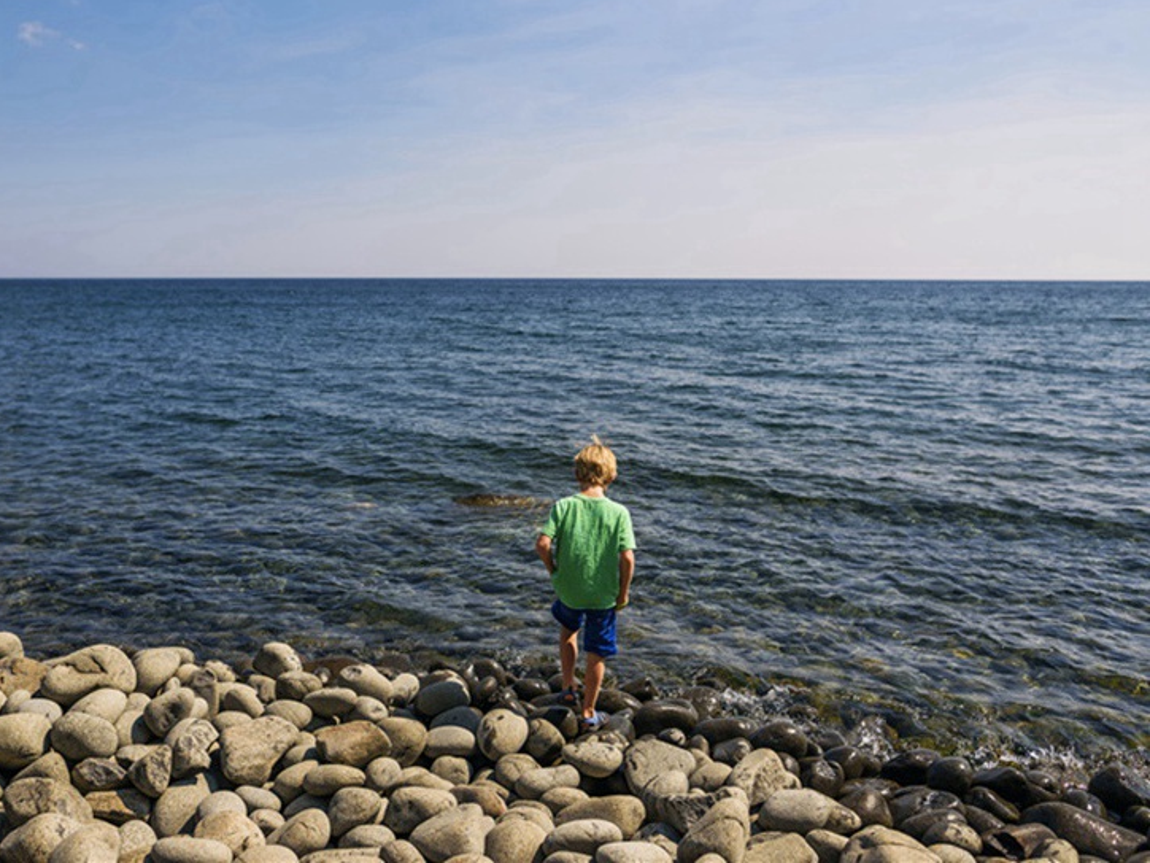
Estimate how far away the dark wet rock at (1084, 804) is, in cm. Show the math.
Opposite edges: (1061, 793), (1107, 812)
Real span ≈ 38.4 cm
Apparent span = √((1107 − 1061)² + (812 − 793)²) = 50 px
Focal length ≈ 810 px
Depth = focal length × real span ÷ apparent span = 810 × 38.4 ÷ 50 = 622.1 cm
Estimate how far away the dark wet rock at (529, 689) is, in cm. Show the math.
Opposite edges: (513, 689), (550, 689)
Real span ≈ 34.6 cm
Apparent span = 550 − 513 = 37 px
Depth = focal length × real span ÷ apparent span = 810 × 34.6 ÷ 37 = 757.5 cm
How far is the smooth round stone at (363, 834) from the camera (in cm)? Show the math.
Opposite edges: (339, 838), (396, 838)
Real span ≈ 37.0 cm
Apparent span = 396 − 339 = 57 px
Depth = focal length × real span ÷ apparent span = 810 × 37.0 ÷ 57 = 525.8 cm
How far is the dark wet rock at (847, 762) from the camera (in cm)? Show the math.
Opposite edges: (832, 748), (861, 777)
Real span ≈ 34.7 cm
Apparent span = √((861 − 832)² + (777 − 748)²) = 41 px
Depth = focal length × real span ÷ apparent span = 810 × 34.7 ÷ 41 = 685.5 cm
